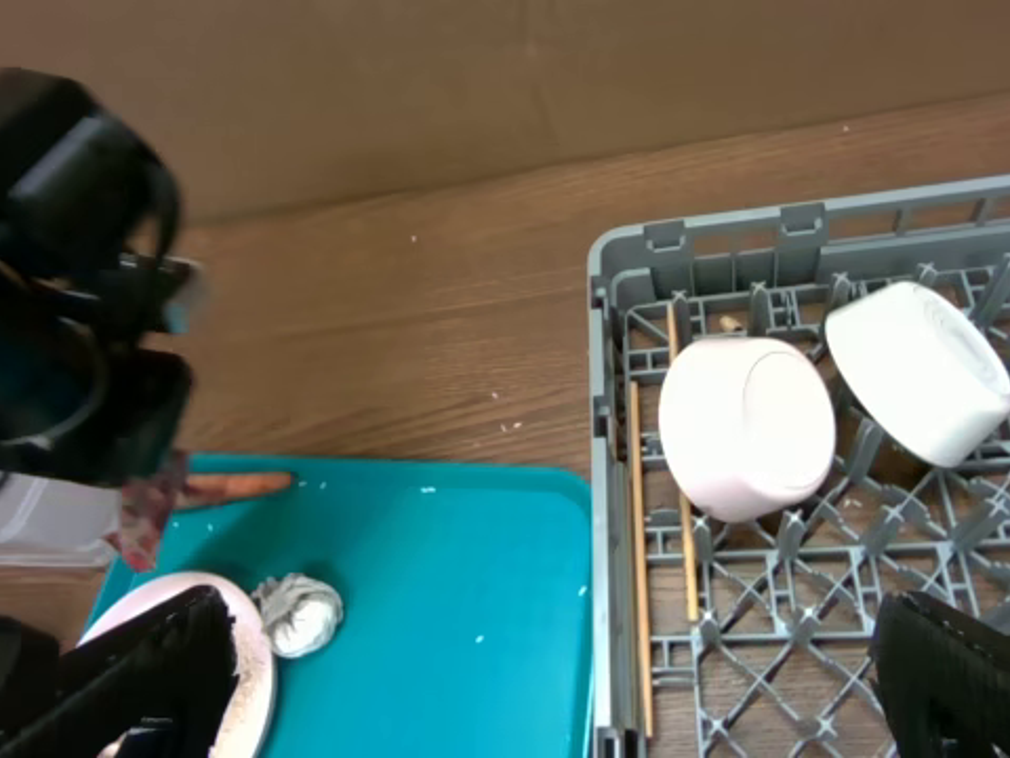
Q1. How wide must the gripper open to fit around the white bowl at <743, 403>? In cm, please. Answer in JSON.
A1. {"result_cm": 10.7}

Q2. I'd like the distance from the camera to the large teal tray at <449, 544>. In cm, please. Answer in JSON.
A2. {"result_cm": 51.8}

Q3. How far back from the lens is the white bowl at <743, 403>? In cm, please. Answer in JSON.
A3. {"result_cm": 38.2}

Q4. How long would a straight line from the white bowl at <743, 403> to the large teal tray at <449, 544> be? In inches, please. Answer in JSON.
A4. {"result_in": 10.1}

